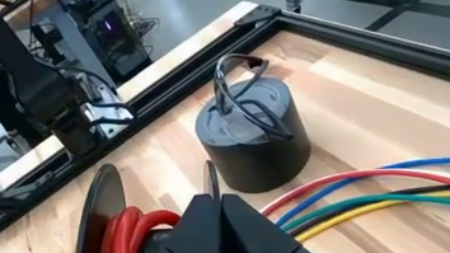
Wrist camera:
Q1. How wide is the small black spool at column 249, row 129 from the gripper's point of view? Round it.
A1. 4 in

